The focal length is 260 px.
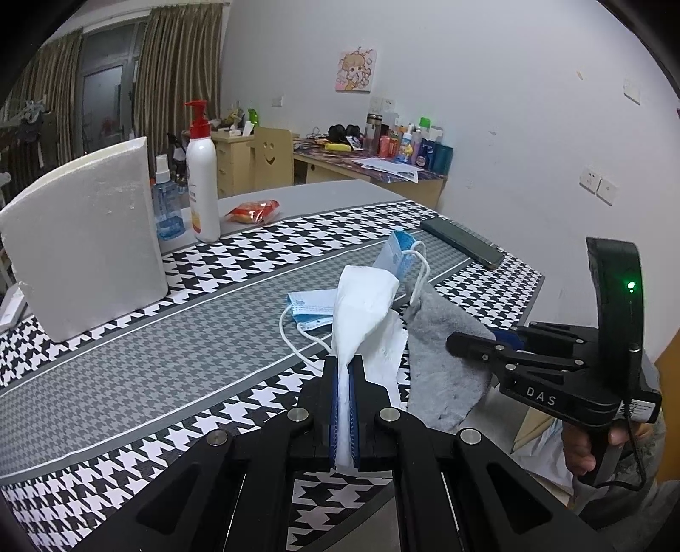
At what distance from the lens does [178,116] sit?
2.286m

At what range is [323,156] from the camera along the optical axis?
934mm

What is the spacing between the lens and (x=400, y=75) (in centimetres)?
98.8

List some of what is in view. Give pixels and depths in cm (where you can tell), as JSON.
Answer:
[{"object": "foam block", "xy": [84, 237]}, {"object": "houndstooth table mat", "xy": [169, 364], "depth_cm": 17.8}]

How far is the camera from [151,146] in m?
2.226

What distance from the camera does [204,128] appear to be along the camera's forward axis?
24.5 centimetres

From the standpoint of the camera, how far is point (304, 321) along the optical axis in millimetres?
226

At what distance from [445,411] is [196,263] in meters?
0.313

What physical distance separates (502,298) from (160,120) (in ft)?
12.463

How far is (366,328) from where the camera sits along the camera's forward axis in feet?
0.413

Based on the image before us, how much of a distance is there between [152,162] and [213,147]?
341.6 centimetres

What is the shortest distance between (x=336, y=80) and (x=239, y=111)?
4.921ft

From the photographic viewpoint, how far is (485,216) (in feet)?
3.397

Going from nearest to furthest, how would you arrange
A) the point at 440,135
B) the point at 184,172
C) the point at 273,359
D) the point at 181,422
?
1. the point at 181,422
2. the point at 273,359
3. the point at 440,135
4. the point at 184,172

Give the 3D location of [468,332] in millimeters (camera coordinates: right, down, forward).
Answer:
(105, 30, 199)

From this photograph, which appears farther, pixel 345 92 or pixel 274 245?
pixel 345 92

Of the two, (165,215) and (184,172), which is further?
(184,172)

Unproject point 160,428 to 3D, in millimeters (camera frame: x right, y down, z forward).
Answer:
(-129, 95, 135)
